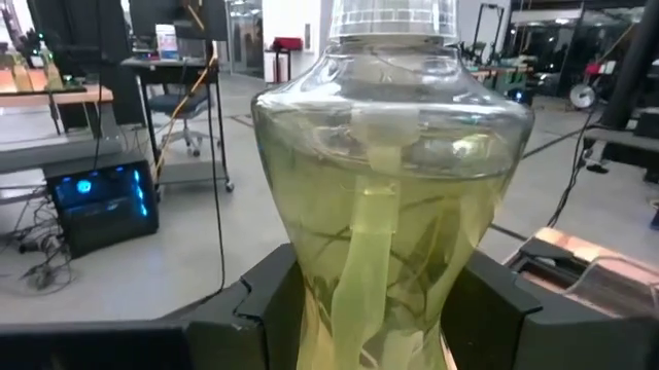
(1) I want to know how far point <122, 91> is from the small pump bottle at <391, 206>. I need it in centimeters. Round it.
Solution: 374 centimetres
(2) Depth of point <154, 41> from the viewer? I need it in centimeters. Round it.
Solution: 215 centimetres
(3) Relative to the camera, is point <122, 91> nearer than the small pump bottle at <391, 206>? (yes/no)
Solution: No
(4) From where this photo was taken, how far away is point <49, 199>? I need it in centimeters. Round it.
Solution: 173 centimetres
